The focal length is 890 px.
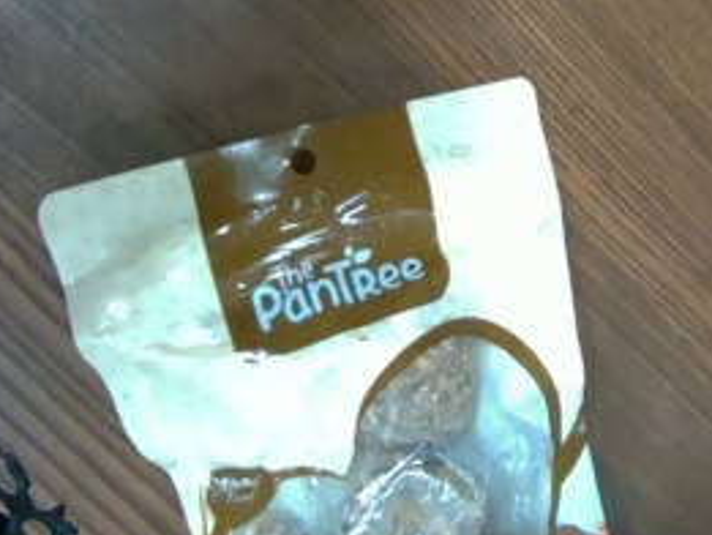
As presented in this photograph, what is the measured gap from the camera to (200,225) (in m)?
0.27

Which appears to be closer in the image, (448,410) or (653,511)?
(448,410)

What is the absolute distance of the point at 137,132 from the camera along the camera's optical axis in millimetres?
285

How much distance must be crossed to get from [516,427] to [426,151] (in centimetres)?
9.5

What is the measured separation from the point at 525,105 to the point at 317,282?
9.1 cm

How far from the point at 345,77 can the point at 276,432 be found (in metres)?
0.11

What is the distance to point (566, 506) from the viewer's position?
299 millimetres

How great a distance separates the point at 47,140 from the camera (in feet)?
0.93

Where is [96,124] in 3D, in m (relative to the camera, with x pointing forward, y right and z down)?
(0.284, -0.078, -0.044)

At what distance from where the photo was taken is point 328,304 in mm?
268

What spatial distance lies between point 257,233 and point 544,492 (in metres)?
0.13

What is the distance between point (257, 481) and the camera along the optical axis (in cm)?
28.6

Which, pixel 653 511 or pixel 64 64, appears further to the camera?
pixel 653 511

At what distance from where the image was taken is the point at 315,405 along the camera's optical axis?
0.903 feet

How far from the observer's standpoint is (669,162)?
29.7 centimetres

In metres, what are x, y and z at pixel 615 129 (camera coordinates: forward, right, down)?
(0.294, 0.089, -0.047)

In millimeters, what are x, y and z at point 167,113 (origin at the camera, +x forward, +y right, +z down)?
(285, -57, -48)

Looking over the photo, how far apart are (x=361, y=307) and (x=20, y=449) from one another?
118 millimetres

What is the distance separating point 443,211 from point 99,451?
13.3cm

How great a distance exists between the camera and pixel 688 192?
0.978ft
